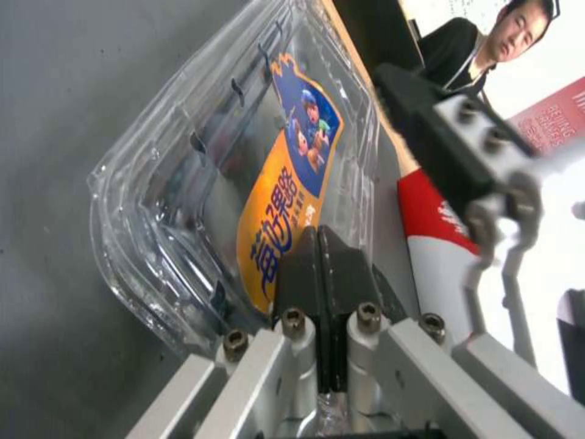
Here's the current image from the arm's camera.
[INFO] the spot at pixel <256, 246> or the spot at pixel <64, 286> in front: the spot at pixel <64, 286>
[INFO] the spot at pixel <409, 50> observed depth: 46.4 centimetres
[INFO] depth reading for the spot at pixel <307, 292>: 10.8 centimetres
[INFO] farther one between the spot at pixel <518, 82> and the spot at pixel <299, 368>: the spot at pixel <518, 82>
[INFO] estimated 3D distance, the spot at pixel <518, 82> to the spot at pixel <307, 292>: 307.1 centimetres
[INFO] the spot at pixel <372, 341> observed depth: 9.2 centimetres
